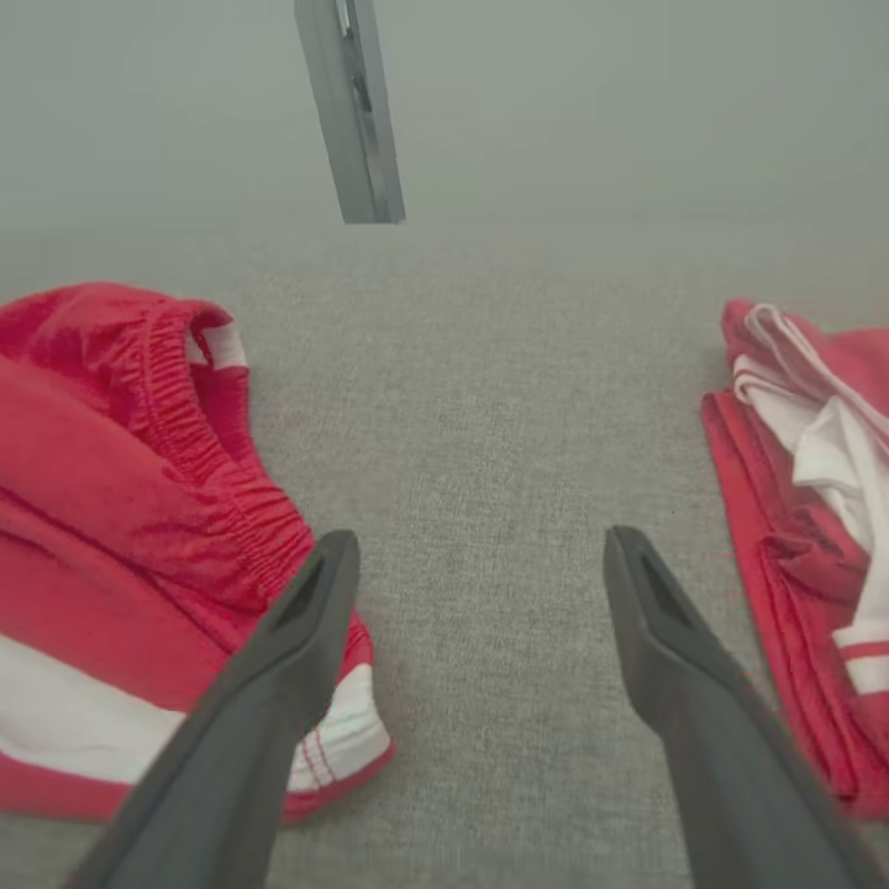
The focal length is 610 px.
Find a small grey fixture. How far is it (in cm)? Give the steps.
Pixel: (340, 35)
Opposite edges: (318, 115), (387, 104)
Apparent size = sqrt((387 - 318)^2 + (115 - 104)^2) = 70 px
Physical size ≈ 6.9 cm
Distance from the camera = focal length * physical size / apparent size = 610 * 6.9 / 70 = 60.1 cm
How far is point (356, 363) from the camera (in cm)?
25.5
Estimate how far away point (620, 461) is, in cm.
20.7
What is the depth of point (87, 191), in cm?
69.9
